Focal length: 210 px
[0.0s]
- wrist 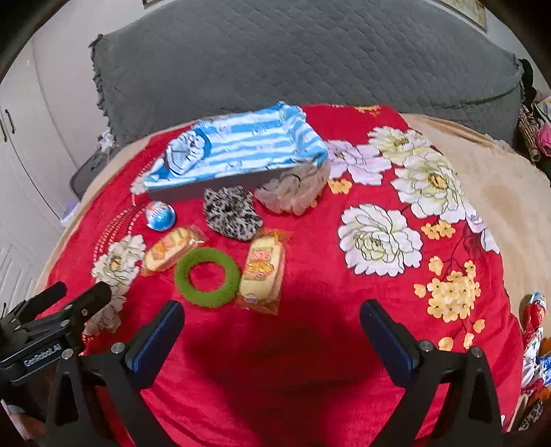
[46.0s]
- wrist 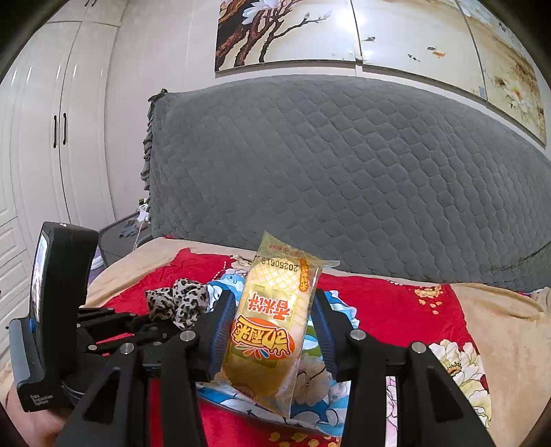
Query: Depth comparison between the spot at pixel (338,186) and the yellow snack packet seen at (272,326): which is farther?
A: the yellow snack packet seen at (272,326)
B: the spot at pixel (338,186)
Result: B: the spot at pixel (338,186)
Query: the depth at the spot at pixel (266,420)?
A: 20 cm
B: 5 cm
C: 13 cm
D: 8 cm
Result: A: 20 cm
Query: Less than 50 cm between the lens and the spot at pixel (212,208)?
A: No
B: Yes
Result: A: No
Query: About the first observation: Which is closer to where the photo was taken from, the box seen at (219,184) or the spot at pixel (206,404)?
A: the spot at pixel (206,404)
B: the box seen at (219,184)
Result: A: the spot at pixel (206,404)
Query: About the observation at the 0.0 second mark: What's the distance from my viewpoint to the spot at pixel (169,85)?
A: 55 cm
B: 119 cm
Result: A: 55 cm
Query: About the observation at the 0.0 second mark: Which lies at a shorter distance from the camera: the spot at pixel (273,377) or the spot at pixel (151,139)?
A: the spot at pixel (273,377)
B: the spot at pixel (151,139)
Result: A: the spot at pixel (273,377)
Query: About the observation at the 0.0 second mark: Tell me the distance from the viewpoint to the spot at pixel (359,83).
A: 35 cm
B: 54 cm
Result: B: 54 cm
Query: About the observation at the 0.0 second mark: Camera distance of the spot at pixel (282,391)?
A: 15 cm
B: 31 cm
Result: A: 15 cm
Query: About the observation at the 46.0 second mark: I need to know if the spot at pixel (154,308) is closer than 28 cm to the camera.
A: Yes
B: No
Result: A: Yes
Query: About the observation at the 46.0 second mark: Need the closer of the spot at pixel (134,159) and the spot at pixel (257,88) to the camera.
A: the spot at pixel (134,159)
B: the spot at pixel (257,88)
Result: B: the spot at pixel (257,88)
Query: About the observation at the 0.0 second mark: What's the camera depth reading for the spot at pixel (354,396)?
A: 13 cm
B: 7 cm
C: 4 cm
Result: A: 13 cm
